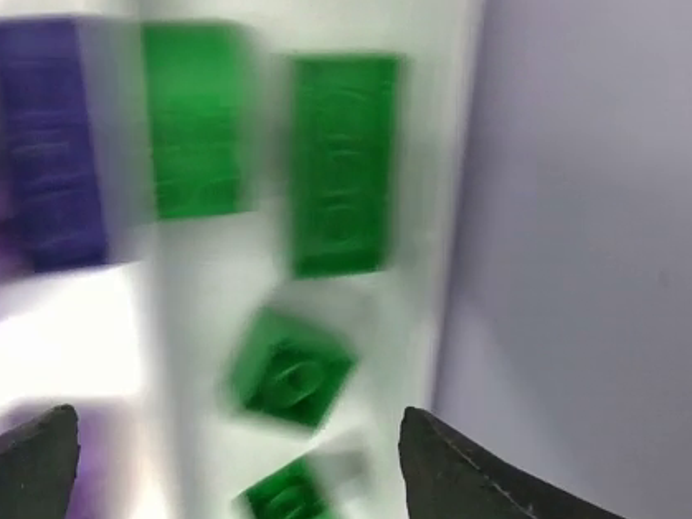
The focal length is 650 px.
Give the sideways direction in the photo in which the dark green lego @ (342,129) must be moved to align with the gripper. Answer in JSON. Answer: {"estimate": "left"}
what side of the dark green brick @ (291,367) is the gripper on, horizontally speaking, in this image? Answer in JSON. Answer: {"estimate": "left"}
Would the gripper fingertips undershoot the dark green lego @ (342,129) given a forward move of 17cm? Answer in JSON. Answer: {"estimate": false}
